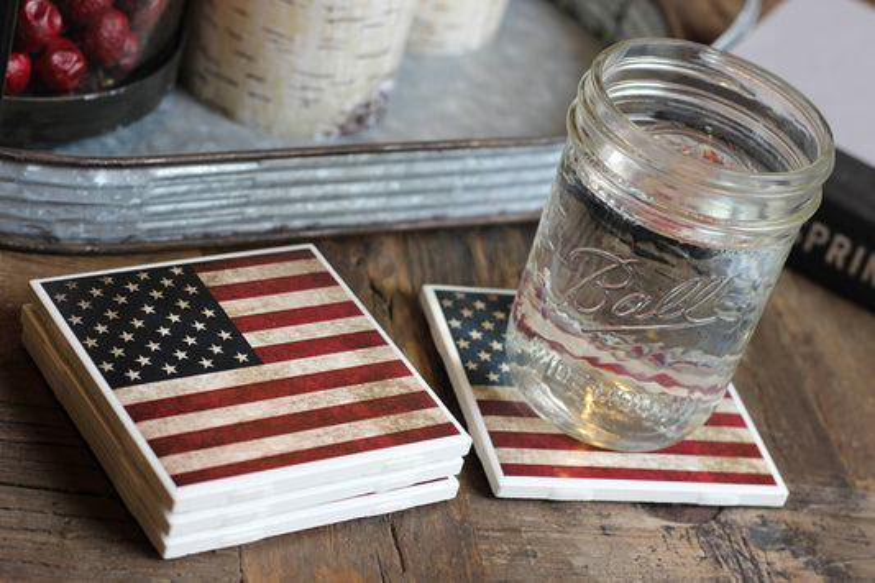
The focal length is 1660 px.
1. what depth is the american flag coaster at (242, 376) at
In centimetres, please. A rough figure will do. Spell it out.
forty-seven centimetres
2. What's the camera's distance to the glass mason jar at (662, 240)? In centimetres, please. A rough figure will do. Spell it out.
forty-eight centimetres
3. Please report the distance between the lens and the liquid inside jar at (632, 312). In centimetres, please. A rough figure will do. Spell it out.
forty-nine centimetres
